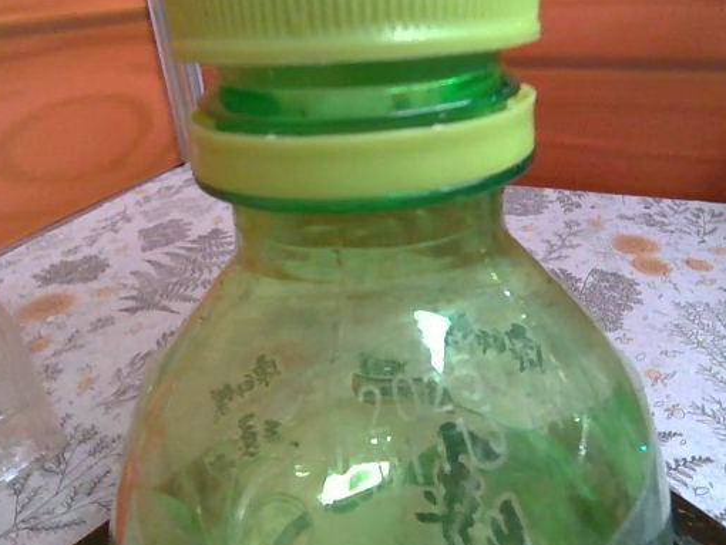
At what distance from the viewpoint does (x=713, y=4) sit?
51.3 cm

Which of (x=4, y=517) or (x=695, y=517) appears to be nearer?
(x=695, y=517)

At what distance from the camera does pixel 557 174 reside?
63.6 centimetres

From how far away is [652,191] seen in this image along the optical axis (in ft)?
1.998

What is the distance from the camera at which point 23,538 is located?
0.255 meters

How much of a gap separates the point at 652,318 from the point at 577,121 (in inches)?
11.97

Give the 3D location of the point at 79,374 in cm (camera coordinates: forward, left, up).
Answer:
(36.2, 18.1, -6.6)

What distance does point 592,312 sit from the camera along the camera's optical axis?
38.4 centimetres

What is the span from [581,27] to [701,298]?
0.318 m

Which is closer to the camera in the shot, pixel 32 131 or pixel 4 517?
pixel 4 517

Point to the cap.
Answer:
[355, 0]

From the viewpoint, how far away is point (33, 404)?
0.328m

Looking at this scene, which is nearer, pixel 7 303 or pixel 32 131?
pixel 7 303

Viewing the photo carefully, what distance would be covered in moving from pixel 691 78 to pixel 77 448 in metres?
0.617

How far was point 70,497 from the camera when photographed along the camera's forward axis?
0.896 feet

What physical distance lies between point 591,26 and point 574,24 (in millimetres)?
17

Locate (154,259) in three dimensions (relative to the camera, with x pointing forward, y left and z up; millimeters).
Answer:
(504, 184, 11)

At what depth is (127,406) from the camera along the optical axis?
331 millimetres
